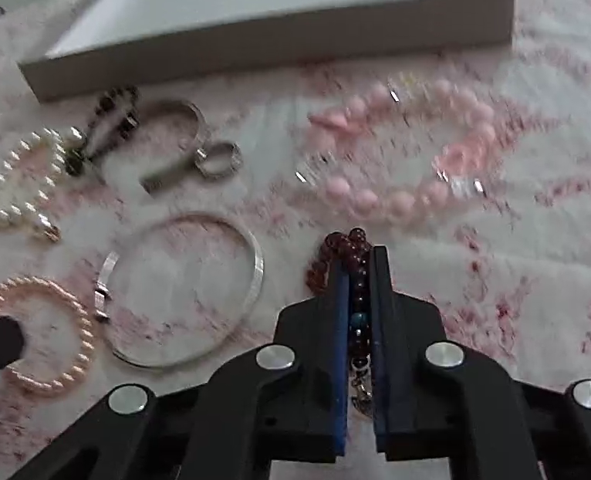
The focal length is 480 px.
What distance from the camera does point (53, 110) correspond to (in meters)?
0.295

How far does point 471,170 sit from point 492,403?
121 millimetres

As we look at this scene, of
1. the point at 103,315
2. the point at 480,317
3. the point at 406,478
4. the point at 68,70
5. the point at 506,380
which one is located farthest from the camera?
the point at 68,70

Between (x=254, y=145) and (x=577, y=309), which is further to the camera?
(x=254, y=145)

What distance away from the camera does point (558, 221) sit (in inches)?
6.03

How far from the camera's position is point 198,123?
24.0cm

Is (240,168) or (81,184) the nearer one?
(240,168)

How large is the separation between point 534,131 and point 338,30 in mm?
113

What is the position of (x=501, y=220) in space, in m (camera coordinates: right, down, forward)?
(0.074, -0.005, 0.161)

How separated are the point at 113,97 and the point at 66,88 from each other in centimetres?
5.2

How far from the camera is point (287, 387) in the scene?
0.082 m

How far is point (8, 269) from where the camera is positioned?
0.683ft

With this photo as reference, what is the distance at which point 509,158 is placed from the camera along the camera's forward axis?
17.7 cm

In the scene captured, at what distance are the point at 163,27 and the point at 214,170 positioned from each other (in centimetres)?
17.9

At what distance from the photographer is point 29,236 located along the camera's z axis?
0.719 feet

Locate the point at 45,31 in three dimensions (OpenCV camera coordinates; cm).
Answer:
(-26.9, -19.9, 41.3)

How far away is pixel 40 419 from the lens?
6.15 inches

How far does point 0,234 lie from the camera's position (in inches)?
8.92

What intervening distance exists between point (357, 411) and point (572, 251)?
0.089 metres

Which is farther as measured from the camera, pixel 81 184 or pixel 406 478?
pixel 81 184

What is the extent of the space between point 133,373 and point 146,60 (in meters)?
0.185

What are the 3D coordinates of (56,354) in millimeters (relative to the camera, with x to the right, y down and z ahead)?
(-97, 50, 173)

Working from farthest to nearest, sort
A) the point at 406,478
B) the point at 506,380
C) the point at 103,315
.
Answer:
1. the point at 103,315
2. the point at 406,478
3. the point at 506,380
